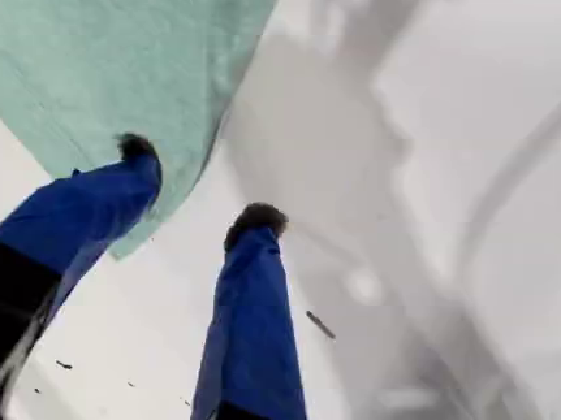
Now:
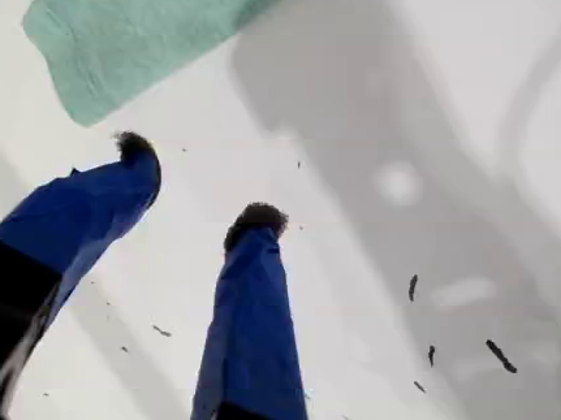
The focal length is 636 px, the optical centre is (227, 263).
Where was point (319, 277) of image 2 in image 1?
[176, 285]
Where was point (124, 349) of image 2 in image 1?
[36, 390]
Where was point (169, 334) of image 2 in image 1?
[70, 367]
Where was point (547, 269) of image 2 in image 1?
[334, 243]
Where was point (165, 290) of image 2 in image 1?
[62, 324]
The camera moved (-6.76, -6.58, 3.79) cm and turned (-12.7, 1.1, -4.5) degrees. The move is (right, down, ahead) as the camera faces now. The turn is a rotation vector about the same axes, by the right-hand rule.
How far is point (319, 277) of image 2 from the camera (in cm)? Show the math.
Match in image 1: (176, 285)
Lens distortion: small
Without the rotation = (176, 285) rotated by (12.7, -1.1, 4.5) degrees = (167, 138)
Parallax in x = 167 - 319 = -152 px
Pixels from centre = 167 - 227 = -60 px
Depth = (focal length * move right - pixels from centre * move ahead) / parallax = (636 * (-6.76) - (-60) * 3.79) / (-152) = (-4299.36 - (-227.4)) / (-152) = -4071.96 / (-152) = 26.8 cm
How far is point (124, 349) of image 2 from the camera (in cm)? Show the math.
Match in image 1: (36, 390)
Lens distortion: small
Without the rotation = (36, 390) rotated by (12.7, -1.1, 4.5) degrees = (22, 232)
Parallax in y = 232 - 349 = -117 px
Pixels from centre = 232 - 263 = -31 px
Depth = (focal length * move down - pixels from centre * move ahead) / parallax = (636 * (-6.58) - (-31) * 3.79) / (-117) = (-4184.88 - (-117.49)) / (-117) = -4067.39 / (-117) = 34.8 cm
